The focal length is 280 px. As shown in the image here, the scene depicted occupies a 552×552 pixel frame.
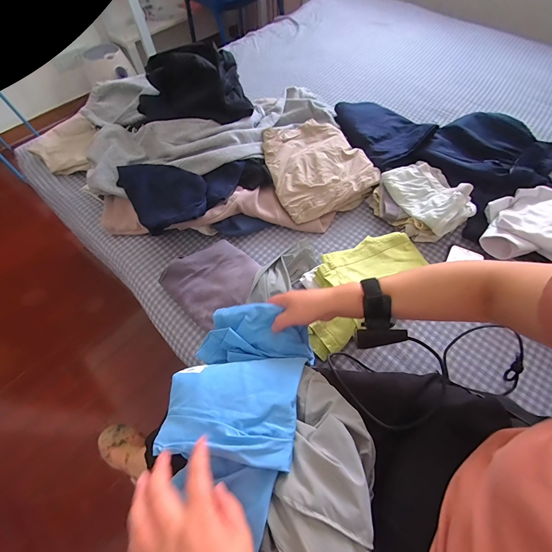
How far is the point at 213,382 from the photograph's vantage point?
39.5 cm

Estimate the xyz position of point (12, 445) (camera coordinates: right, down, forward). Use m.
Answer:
(-1.462, 0.941, 1.562)

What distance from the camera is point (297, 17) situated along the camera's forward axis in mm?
1247

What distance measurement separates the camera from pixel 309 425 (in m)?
0.35

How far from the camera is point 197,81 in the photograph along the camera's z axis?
26.90 inches

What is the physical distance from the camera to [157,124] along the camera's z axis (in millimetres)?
715

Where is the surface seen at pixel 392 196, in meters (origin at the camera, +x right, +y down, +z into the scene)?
(0.293, -0.200, 0.710)

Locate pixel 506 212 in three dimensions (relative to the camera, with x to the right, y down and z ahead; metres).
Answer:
(0.504, -0.140, 0.616)

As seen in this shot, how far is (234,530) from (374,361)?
0.39 meters

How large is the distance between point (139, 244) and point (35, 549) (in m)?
1.89

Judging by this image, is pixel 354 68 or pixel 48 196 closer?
pixel 48 196

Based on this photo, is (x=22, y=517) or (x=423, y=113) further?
(x=22, y=517)

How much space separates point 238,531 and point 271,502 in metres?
0.06

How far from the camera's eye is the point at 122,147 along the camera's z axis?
72.6 centimetres

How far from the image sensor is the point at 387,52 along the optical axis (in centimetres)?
109.9

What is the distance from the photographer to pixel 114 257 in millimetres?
717

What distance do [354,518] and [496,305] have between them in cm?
27.4

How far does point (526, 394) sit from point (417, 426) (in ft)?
1.06

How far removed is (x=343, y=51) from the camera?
120.6 cm

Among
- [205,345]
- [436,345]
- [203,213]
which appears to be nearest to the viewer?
[205,345]

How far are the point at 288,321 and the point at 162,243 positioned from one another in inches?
18.14

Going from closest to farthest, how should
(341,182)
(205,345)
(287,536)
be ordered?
1. (287,536)
2. (205,345)
3. (341,182)

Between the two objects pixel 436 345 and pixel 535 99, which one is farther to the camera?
pixel 535 99
